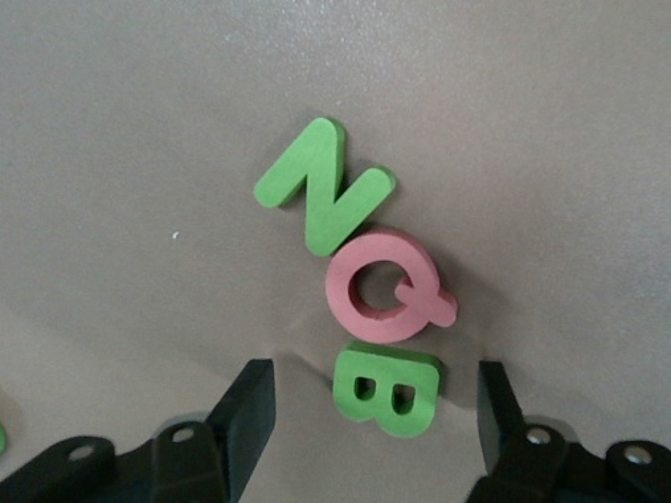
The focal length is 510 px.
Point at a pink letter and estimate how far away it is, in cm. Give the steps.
Position in the image: (426, 302)
Edges: (354, 240), (412, 335)
Apparent size = sqrt((412 - 354)^2 + (335 - 240)^2) = 111 px
True size: about 3.2 cm
Depth = focal length * true size / apparent size = 510 * 3.2 / 111 = 14.7 cm
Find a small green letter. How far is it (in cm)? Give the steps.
Position in the image: (385, 384)
Edges: (334, 380), (436, 400)
Apparent size = sqrt((436 - 334)^2 + (400 - 380)^2) = 104 px
True size: about 3.1 cm
Depth = focal length * true size / apparent size = 510 * 3.1 / 104 = 15.2 cm
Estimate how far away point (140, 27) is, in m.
0.151
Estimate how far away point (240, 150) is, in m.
0.154
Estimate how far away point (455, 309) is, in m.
0.150
